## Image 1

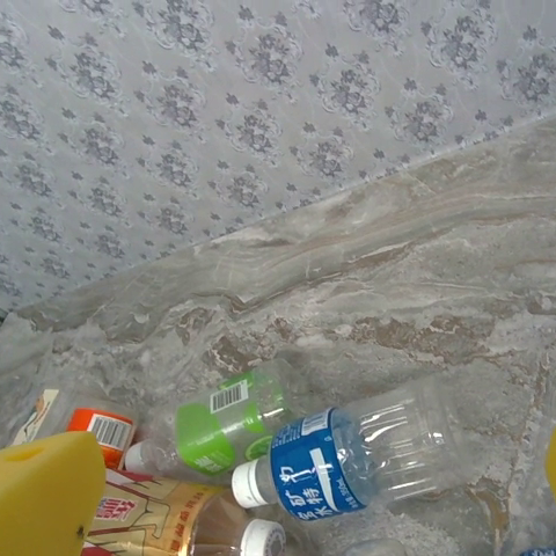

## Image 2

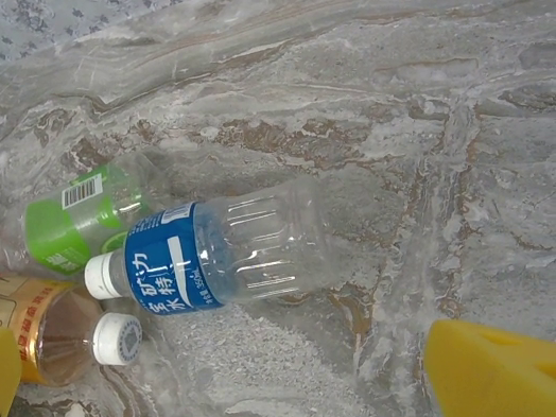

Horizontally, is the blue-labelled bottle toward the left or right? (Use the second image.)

left

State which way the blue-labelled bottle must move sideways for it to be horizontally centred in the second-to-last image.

left

